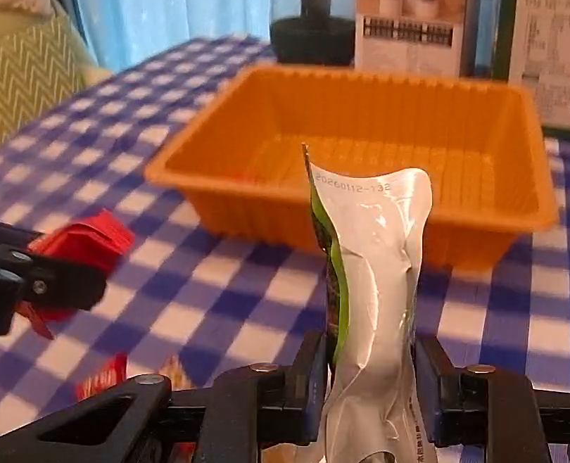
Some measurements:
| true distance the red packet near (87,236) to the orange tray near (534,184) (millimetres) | 273 |
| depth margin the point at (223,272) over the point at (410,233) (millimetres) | 219 |
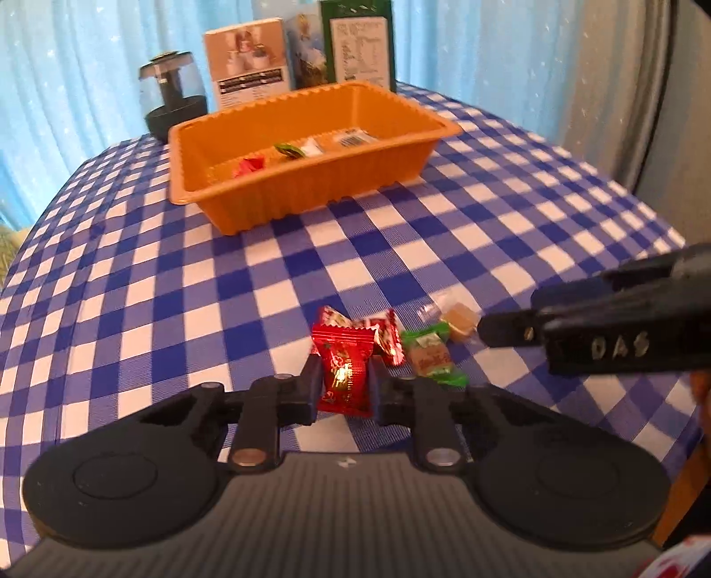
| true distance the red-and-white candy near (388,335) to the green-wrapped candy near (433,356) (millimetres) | 29 |
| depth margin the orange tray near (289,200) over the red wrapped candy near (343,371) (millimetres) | 139 |
